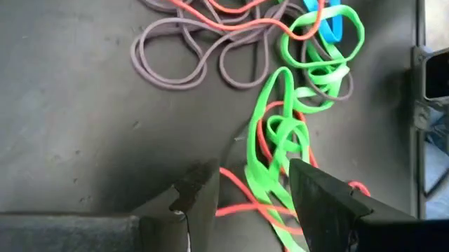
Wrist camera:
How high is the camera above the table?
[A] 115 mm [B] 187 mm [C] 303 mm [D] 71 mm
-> A
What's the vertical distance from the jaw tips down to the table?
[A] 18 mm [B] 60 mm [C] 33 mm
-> A
